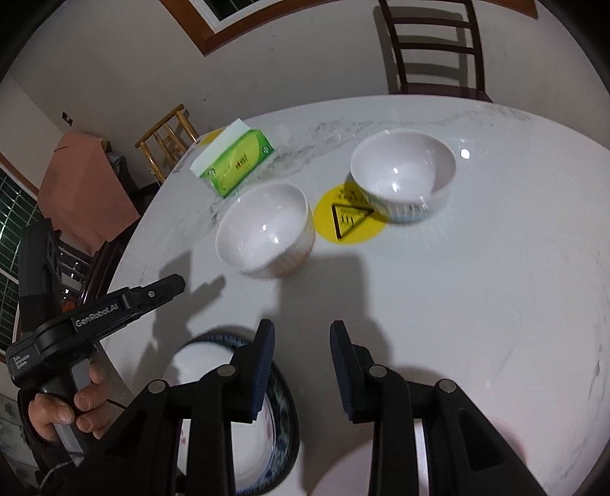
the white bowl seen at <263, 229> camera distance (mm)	308
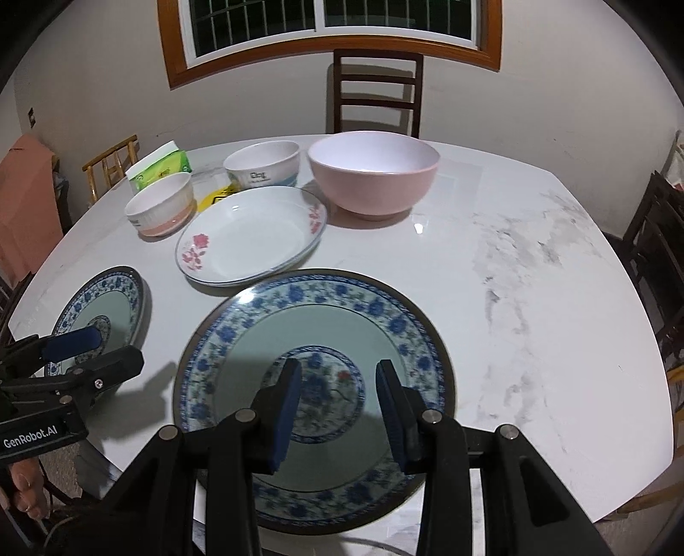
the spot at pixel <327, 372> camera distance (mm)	183
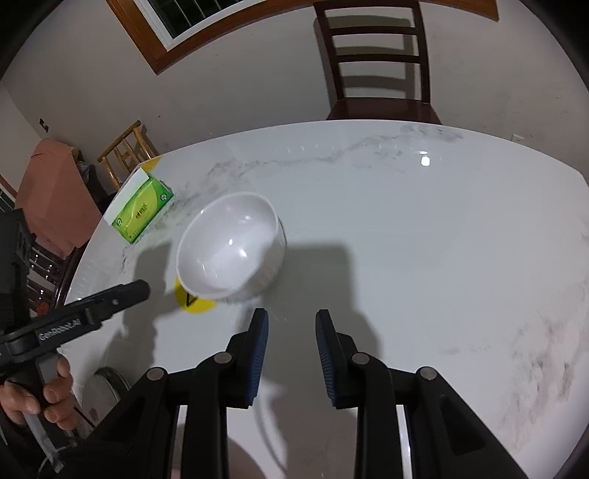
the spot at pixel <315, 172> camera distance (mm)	298
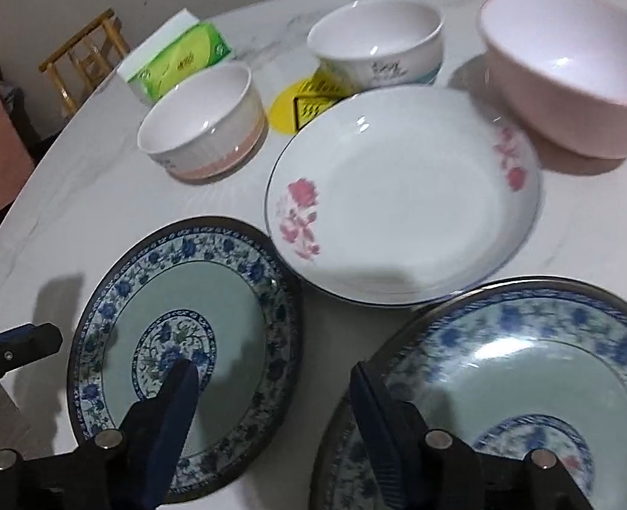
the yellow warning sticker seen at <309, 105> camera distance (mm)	327
